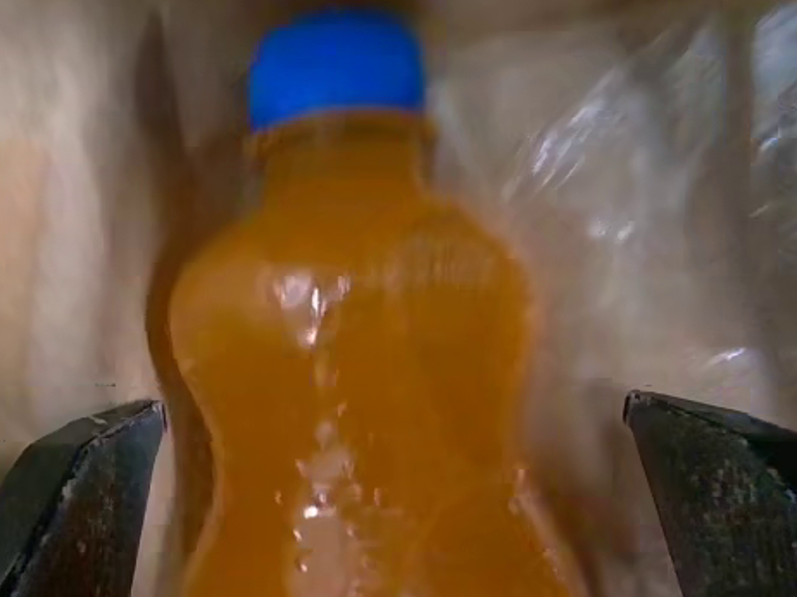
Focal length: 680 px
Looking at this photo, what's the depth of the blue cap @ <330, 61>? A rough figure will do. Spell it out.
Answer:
nine centimetres
